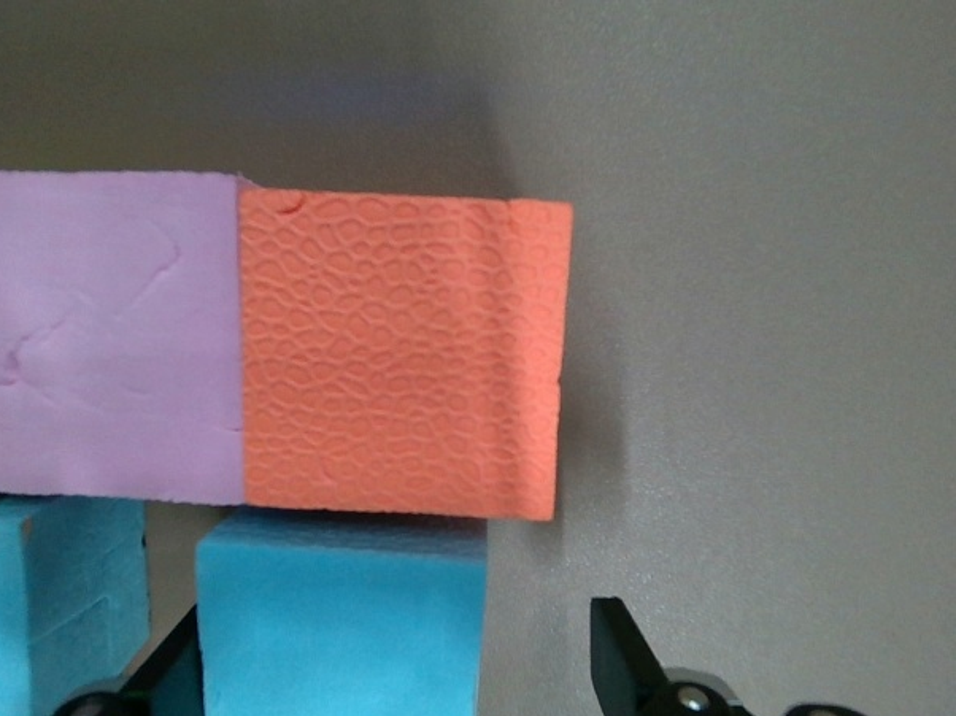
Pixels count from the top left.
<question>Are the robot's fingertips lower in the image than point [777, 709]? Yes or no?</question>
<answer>No</answer>
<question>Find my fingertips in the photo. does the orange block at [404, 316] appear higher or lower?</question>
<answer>Higher</answer>
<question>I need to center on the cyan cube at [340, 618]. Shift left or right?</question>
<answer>left</answer>
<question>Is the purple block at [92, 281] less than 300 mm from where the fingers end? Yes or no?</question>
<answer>Yes</answer>
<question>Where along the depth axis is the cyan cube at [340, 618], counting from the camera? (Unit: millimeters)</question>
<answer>120</answer>
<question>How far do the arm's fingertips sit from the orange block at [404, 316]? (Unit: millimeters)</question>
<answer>90</answer>
